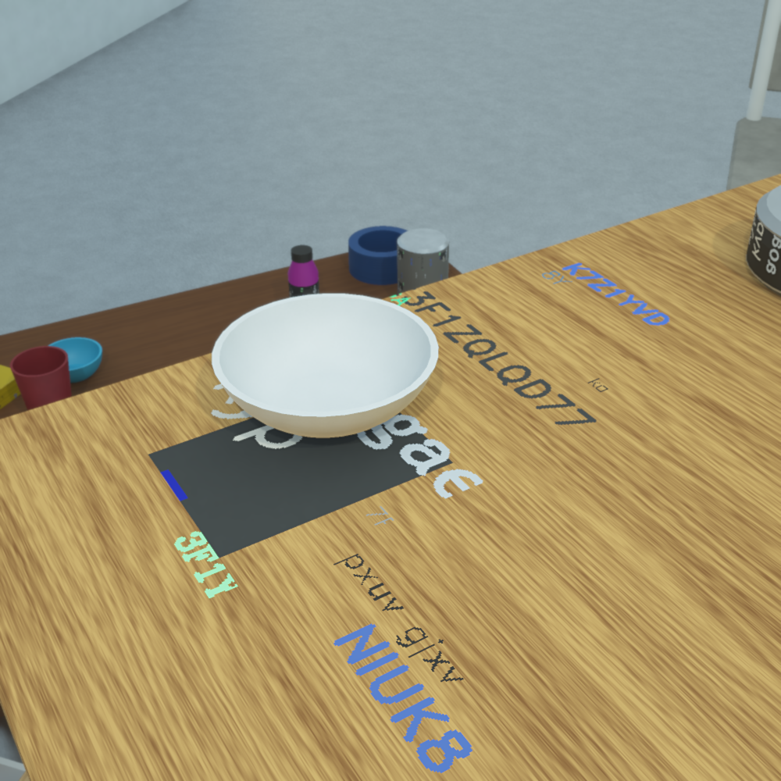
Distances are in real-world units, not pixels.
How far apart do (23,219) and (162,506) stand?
8.489 ft

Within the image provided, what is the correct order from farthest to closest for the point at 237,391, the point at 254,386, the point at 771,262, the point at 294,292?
1. the point at 294,292
2. the point at 771,262
3. the point at 254,386
4. the point at 237,391

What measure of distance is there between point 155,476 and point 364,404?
88 mm

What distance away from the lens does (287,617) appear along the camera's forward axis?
335 millimetres

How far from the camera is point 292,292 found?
1.466 meters

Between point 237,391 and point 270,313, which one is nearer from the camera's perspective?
point 237,391

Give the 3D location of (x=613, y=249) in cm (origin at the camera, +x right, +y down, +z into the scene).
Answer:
(11.6, -7.3, 54.3)

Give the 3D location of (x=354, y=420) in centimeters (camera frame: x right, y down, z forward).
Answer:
(-1.3, 1.1, 38.5)

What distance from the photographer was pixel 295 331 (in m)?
0.450

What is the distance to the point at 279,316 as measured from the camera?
0.447m

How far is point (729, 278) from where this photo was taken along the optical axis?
1.694 feet

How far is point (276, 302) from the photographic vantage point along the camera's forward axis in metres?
0.447

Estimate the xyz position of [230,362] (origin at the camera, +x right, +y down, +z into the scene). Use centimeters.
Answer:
(-6.5, -1.1, 42.2)

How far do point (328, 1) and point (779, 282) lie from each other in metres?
4.359

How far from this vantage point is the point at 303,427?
38.7 cm

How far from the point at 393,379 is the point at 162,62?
370.8cm

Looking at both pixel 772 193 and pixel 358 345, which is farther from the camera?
pixel 772 193

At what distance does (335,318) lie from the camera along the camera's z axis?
17.81 inches

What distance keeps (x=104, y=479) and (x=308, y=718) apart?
0.453 ft

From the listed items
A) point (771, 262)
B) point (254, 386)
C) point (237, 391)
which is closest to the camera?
point (237, 391)

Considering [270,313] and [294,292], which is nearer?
[270,313]

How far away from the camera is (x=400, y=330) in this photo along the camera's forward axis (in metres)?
0.441

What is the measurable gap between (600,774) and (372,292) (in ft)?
4.322
